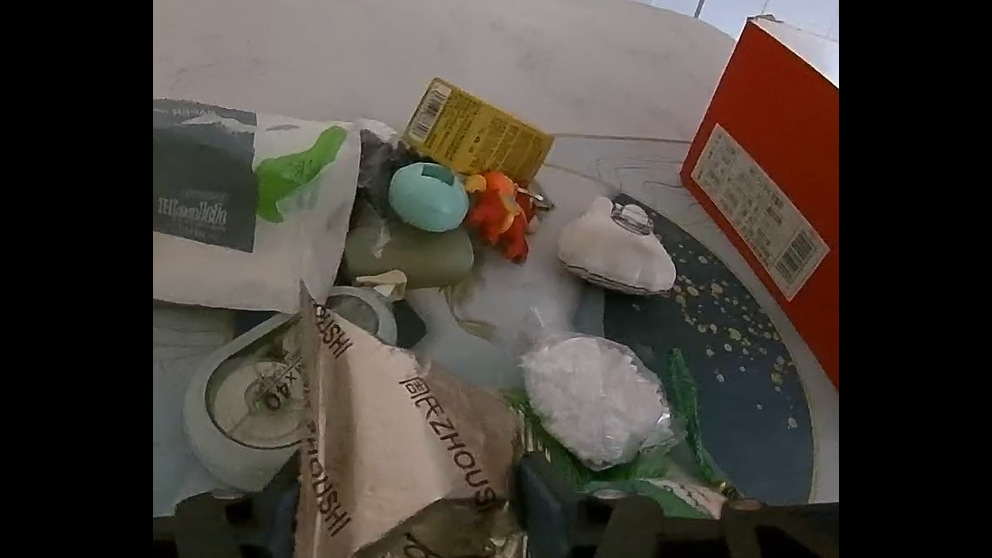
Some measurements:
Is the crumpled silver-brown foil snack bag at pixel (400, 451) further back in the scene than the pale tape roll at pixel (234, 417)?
No.
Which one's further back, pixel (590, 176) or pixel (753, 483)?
Pixel (590, 176).
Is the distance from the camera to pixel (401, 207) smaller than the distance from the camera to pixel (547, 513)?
No.
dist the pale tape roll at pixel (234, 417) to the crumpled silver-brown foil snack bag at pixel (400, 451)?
2.7 inches.
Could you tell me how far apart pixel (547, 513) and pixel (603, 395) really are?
3.6 inches.
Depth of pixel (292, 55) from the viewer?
14.1 inches.
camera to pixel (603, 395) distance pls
7.9 inches.
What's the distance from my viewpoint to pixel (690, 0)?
100.0 inches.
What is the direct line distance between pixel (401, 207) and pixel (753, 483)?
6.8 inches.
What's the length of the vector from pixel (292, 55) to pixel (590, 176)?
7.8 inches.
